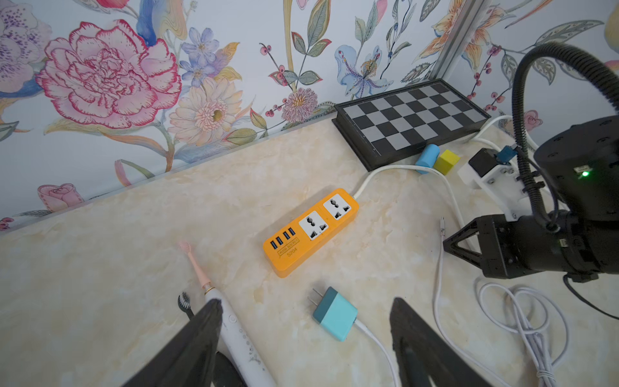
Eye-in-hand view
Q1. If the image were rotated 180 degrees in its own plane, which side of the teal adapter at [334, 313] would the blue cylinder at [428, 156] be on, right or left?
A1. left

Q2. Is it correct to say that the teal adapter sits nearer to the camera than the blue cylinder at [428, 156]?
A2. yes

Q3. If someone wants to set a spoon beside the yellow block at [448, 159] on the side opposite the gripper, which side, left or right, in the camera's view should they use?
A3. right

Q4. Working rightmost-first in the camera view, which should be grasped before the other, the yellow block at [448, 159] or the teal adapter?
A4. the yellow block

